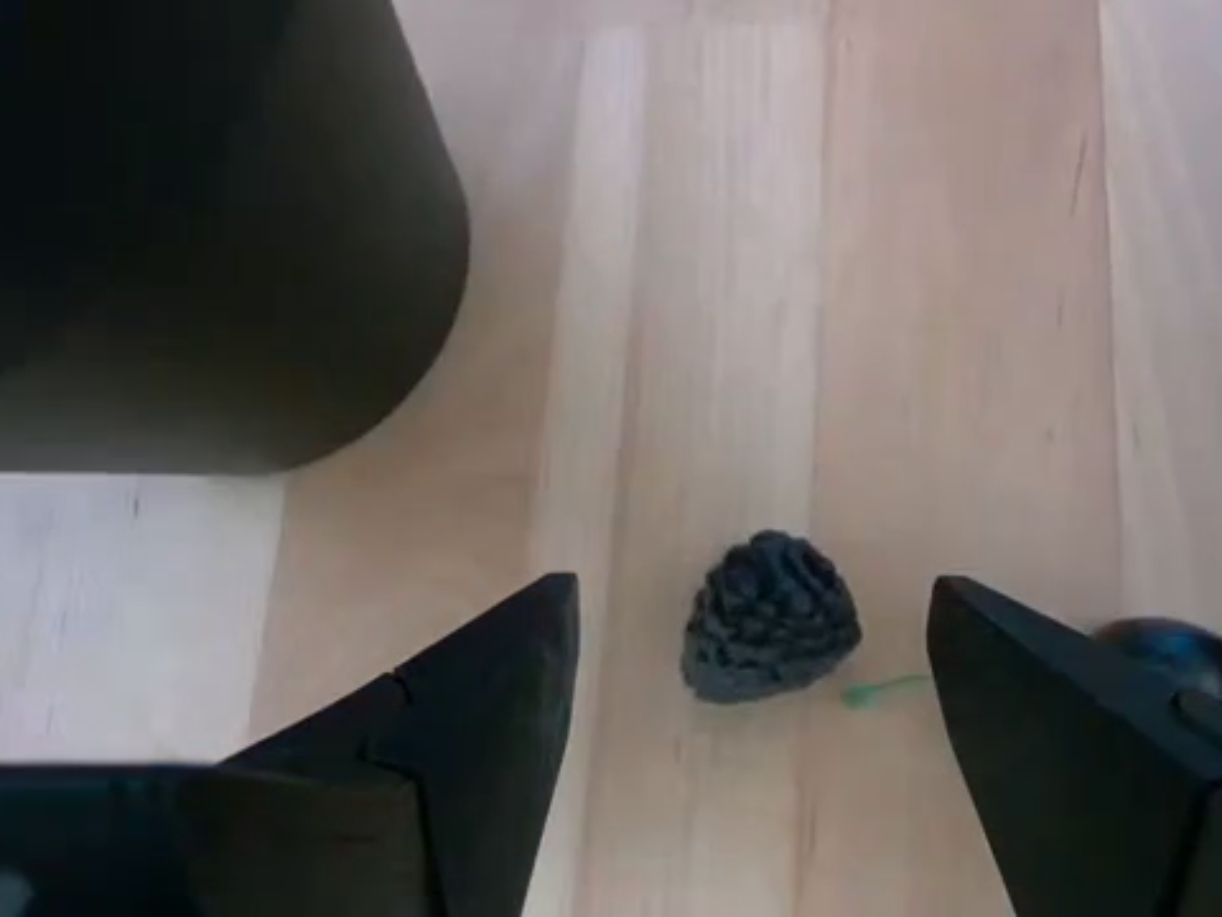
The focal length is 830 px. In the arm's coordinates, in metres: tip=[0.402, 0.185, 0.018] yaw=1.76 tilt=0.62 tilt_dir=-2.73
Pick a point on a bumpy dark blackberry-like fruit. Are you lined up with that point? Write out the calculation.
Bumpy dark blackberry-like fruit: pixel (770, 635)
Where the gripper would land if lowered straight down: (763, 613)
Error right in the image ~ 0.001 m
Error up in the image ~ -0.002 m
Image right, in the arm's axes = (cos(yaw), sin(yaw)) = (cos(1.76), sin(1.76)) = (-0.188, 0.982)
Image up, in the arm's axes = (-sin(yaw), cos(yaw)) = (-0.982, -0.188)
Move = error right * image right + error up * image up = 0.001 * (-0.188, 0.982) + (-0.002) * (-0.982, -0.188) = (0.002, 0.001) m
Goal = tip + move = (0.402, 0.185) + (0.002, 0.001) = (0.404, 0.186) m
Distance to move = sqrt(0.002**2 + 0.001**2) = 0.002 m
Lined up (within 0.02 m)? 0.002 < 0.02, so yes
